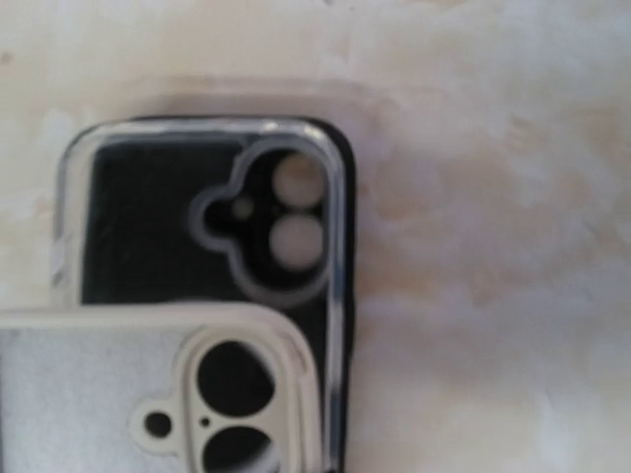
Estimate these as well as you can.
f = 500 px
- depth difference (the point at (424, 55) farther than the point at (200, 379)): 4.7 centimetres
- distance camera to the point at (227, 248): 13.4 centimetres
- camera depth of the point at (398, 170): 14.5 centimetres
